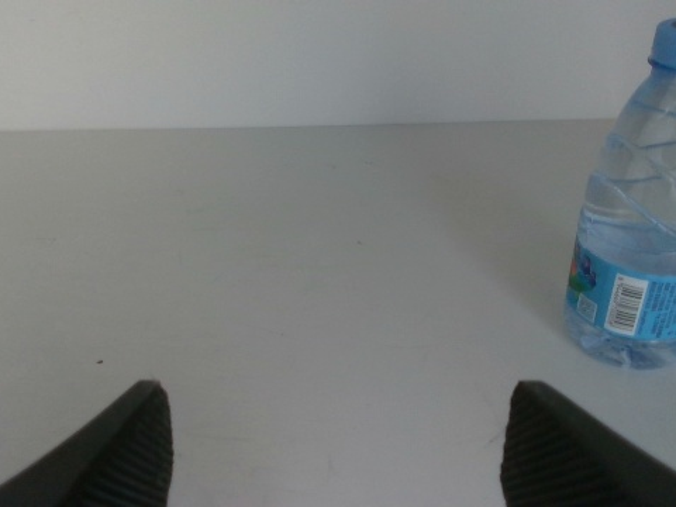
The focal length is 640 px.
Checking: how far is the surface at <47, 116> from my camera right now, in metres?
The estimated depth of the surface at <47, 116> from the camera is 0.64 m.
ok so the surface at <75, 445> and the surface at <368, 247>, which one is further away from the camera in this shot
Measured from the camera, the farther of the surface at <75, 445> and the surface at <368, 247> is the surface at <368, 247>.
How far is the surface at <161, 437> from me, looking through this camera, in metres?
The surface at <161, 437> is at a depth of 0.11 m.
